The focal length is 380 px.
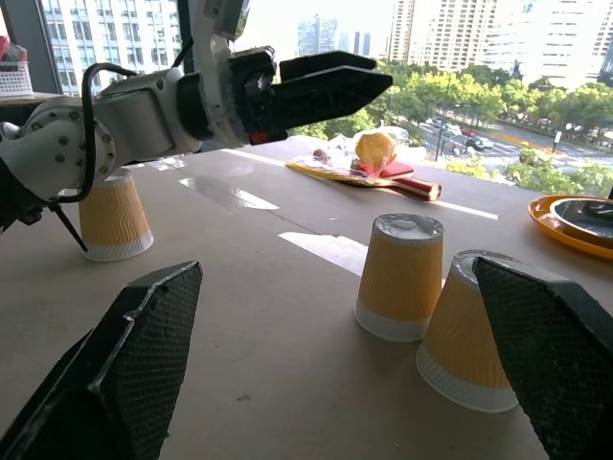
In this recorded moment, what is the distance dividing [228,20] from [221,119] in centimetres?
6.2

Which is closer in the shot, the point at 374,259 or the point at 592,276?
the point at 374,259

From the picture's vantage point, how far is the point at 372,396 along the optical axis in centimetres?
25.4

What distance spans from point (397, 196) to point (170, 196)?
354 millimetres

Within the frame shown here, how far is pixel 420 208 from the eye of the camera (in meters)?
0.558

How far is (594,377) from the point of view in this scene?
0.202 ft

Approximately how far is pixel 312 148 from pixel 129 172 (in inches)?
19.91

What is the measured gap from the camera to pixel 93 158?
263 mm

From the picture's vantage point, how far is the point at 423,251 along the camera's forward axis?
294 mm

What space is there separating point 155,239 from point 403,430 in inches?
13.67

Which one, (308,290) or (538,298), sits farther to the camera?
(308,290)

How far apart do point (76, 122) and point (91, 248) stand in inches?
7.09

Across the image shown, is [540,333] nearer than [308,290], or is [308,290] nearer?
[540,333]

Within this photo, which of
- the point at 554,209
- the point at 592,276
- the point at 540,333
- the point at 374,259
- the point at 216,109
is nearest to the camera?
the point at 540,333

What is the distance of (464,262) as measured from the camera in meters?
0.268

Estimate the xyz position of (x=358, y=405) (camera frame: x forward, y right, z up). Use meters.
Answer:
(0.248, 0.037, -0.111)

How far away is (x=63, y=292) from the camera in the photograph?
1.168 feet

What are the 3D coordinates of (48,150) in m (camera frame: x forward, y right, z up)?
(0.256, -0.174, 0.058)

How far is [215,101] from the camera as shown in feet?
0.840

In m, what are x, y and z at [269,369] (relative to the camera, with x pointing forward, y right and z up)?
(0.276, -0.024, -0.097)

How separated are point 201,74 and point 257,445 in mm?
237

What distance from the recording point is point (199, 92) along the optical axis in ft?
0.873

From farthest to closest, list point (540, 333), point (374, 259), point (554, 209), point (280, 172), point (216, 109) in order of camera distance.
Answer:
point (280, 172) → point (554, 209) → point (374, 259) → point (216, 109) → point (540, 333)
